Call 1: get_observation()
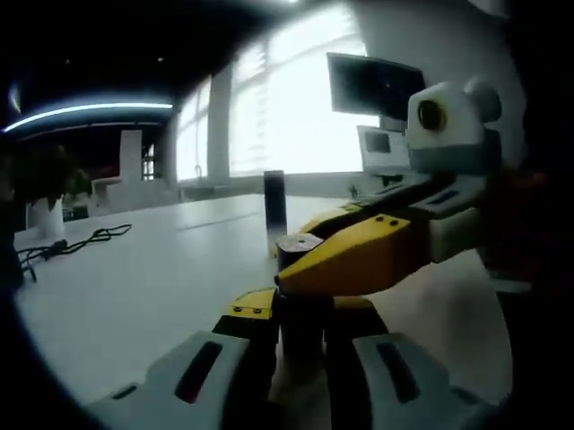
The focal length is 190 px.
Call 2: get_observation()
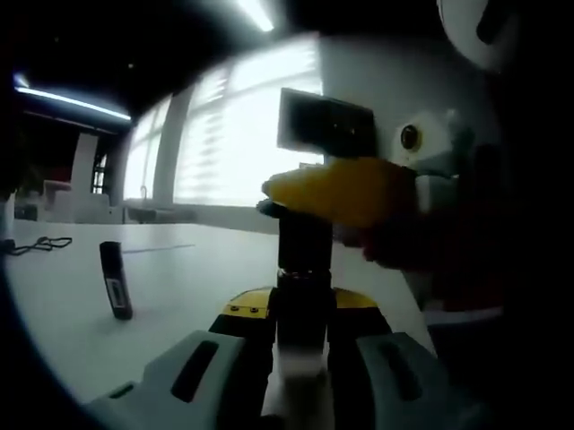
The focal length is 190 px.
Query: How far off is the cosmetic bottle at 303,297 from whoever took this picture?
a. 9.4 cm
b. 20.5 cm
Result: a. 9.4 cm
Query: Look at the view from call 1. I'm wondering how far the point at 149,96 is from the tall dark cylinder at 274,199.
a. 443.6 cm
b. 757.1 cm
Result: a. 443.6 cm
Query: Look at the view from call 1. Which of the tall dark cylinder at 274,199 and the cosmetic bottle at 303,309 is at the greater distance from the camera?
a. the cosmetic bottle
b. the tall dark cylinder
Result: b. the tall dark cylinder
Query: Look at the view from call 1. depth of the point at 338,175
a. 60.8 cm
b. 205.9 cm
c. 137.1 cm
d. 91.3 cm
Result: c. 137.1 cm
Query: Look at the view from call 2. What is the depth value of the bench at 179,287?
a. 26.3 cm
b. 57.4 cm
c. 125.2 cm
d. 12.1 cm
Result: a. 26.3 cm
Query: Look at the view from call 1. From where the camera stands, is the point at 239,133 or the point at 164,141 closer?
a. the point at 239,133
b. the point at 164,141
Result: a. the point at 239,133
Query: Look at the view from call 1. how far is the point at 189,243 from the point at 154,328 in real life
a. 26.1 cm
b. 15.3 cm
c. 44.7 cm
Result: a. 26.1 cm
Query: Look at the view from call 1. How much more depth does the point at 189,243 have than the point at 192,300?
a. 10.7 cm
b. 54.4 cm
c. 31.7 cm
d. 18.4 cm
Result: d. 18.4 cm
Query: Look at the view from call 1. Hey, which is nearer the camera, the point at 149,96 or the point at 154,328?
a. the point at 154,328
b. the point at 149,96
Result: a. the point at 154,328
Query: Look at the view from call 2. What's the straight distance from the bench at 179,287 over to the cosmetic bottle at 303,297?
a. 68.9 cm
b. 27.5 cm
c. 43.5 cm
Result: b. 27.5 cm
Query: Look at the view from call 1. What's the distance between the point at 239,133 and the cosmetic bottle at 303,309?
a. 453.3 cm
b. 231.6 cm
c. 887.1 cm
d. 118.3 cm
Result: b. 231.6 cm
